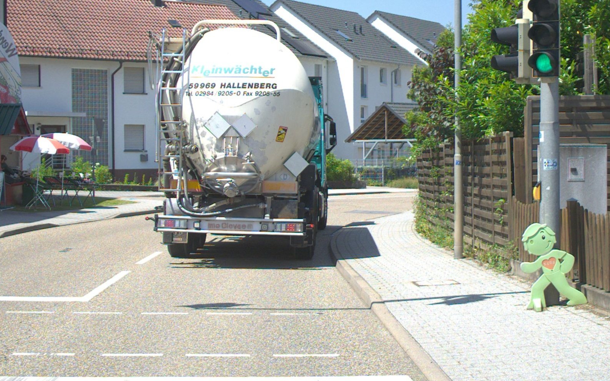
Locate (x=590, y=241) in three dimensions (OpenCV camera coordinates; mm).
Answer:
(2871, 508, 13344)

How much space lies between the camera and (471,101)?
63.2 ft

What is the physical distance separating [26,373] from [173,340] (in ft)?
7.40

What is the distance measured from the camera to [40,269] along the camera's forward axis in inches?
773

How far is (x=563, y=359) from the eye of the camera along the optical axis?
33.1 ft

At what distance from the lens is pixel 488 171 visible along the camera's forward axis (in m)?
19.7

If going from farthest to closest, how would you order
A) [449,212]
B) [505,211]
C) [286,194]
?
[449,212]
[286,194]
[505,211]

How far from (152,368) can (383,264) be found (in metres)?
10.2

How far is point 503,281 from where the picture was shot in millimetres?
16372

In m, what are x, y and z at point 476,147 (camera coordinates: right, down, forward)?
(2.76, -0.69, 21.29)

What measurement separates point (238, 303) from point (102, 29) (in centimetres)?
5038

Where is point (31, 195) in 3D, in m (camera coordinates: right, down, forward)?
(-8.40, 0.16, 40.65)

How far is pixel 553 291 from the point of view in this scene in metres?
12.9

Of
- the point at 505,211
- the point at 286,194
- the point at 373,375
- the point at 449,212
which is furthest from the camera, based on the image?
the point at 449,212

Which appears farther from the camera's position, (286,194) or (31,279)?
(286,194)

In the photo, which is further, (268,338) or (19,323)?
(19,323)

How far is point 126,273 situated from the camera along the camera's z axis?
1931cm

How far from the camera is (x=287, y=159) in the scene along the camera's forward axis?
803 inches

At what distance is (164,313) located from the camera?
1426 centimetres

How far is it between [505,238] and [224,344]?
744 centimetres

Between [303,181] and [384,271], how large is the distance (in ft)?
9.12

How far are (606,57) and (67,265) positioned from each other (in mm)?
8790

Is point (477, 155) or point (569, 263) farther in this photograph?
point (477, 155)
